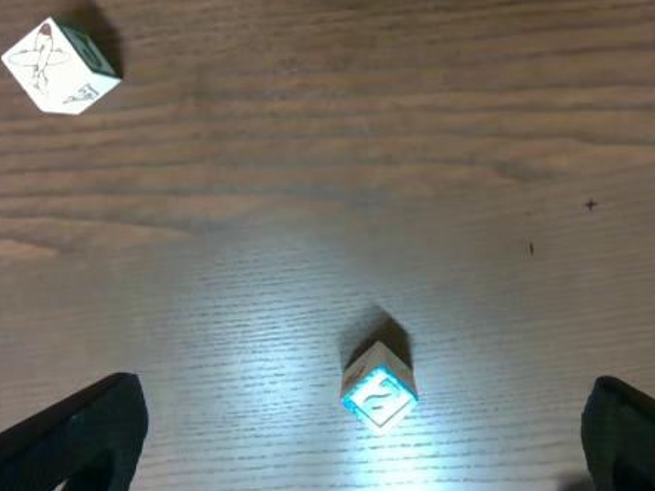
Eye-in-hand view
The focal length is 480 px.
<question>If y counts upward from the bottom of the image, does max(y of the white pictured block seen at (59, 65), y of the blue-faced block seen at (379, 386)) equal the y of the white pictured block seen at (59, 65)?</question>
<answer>Yes</answer>
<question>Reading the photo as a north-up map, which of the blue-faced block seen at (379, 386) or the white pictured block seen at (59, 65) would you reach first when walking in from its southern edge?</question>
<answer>The blue-faced block</answer>
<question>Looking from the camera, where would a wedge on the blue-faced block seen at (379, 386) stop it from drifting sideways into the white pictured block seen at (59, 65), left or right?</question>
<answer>Left</answer>
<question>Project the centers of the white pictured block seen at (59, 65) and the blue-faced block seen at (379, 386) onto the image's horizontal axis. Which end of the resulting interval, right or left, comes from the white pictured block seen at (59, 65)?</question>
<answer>Left</answer>
